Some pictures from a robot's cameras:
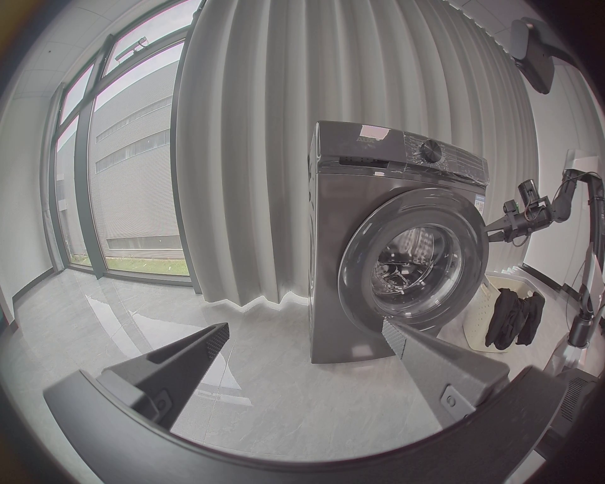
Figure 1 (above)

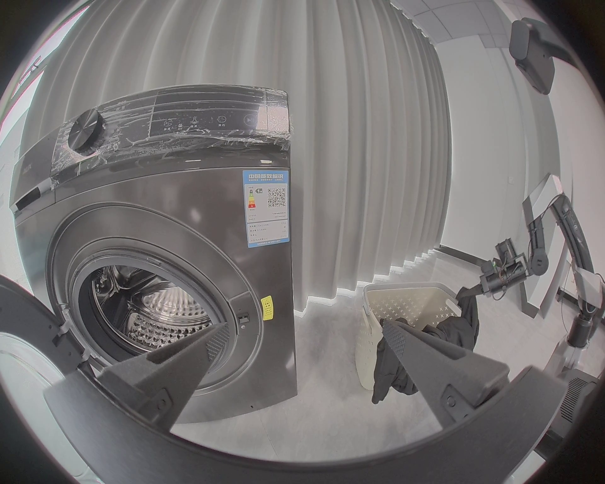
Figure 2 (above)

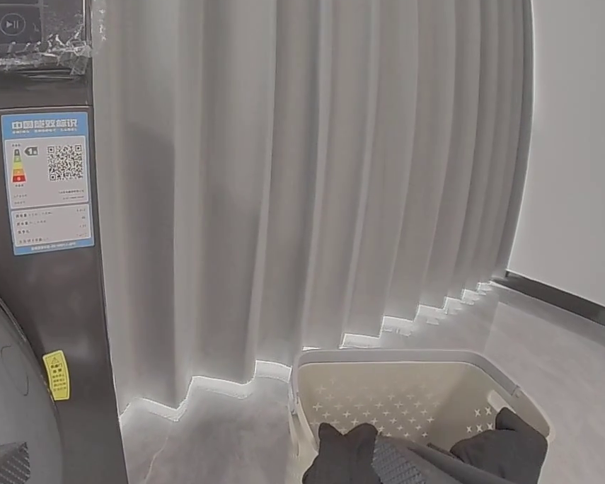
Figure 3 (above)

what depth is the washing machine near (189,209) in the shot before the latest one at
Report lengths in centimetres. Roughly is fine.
Estimated at 18 cm.
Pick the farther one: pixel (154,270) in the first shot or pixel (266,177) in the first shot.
I'd go with pixel (154,270) in the first shot.
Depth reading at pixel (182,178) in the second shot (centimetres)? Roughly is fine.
It's about 17 cm away.
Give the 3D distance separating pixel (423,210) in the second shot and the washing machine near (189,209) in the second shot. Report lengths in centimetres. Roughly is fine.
roughly 169 cm
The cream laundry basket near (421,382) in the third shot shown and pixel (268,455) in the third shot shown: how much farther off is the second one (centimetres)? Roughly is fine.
The gap is 12 cm.
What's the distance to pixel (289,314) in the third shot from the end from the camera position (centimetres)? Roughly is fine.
Close to 90 cm.
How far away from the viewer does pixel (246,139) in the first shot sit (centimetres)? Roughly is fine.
Looks like 69 cm.
